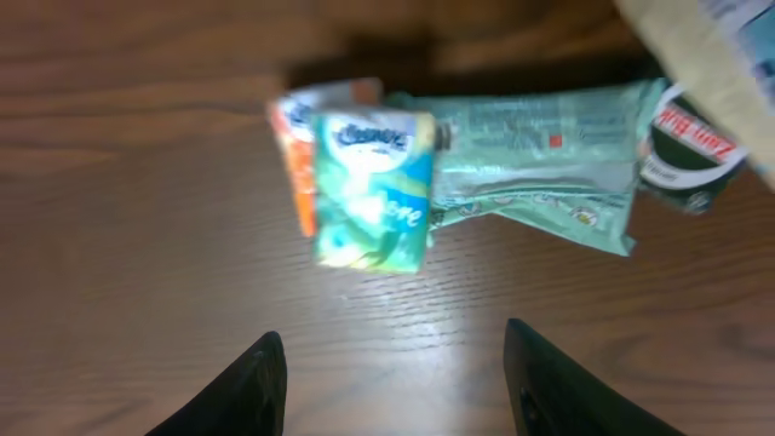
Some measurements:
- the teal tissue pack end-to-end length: 2.9 inches
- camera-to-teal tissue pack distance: 6.6 inches
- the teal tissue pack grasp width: 2.0 inches
